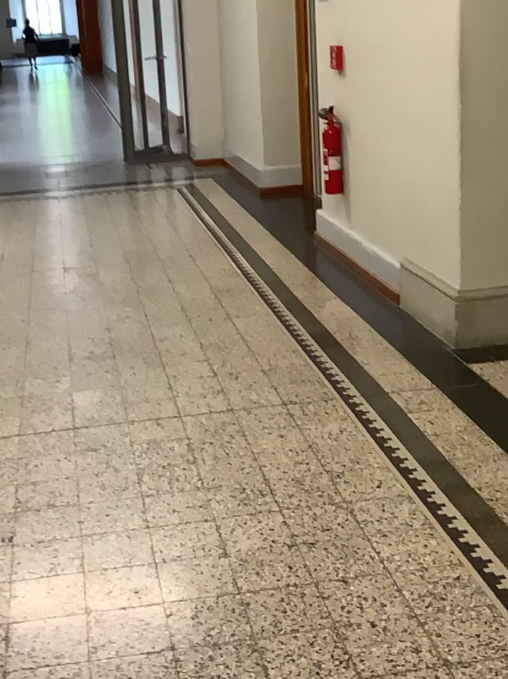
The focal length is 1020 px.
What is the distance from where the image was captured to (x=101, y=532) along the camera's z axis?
3.08 m

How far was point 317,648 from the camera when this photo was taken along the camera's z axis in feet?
8.24

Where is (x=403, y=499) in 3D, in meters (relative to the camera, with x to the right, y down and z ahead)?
(0.45, 0.48, 3.20)

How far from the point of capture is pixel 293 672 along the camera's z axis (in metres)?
2.43

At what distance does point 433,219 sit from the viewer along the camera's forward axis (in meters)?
4.66

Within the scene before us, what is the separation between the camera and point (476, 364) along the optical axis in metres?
4.33

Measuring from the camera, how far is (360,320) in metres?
4.88

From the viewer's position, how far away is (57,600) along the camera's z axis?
2744 millimetres

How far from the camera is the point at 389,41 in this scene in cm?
489

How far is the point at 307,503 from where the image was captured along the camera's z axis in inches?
126
